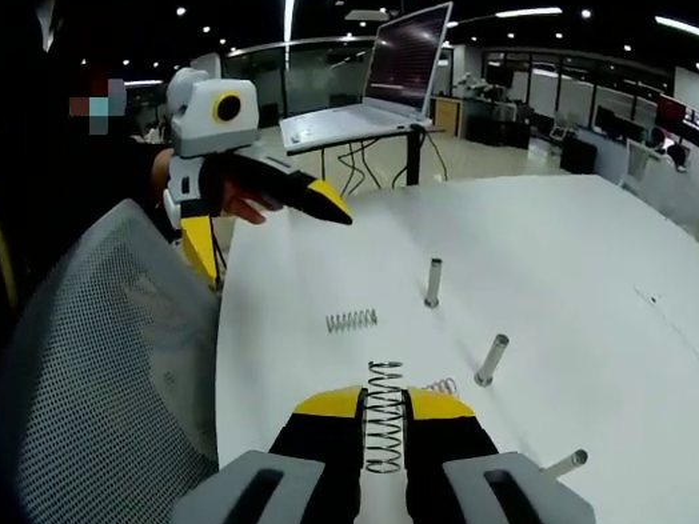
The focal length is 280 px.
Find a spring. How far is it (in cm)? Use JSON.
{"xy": [355, 320], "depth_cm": 29.7}
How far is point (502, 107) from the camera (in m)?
4.22
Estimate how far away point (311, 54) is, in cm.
447.5
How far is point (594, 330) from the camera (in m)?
0.26
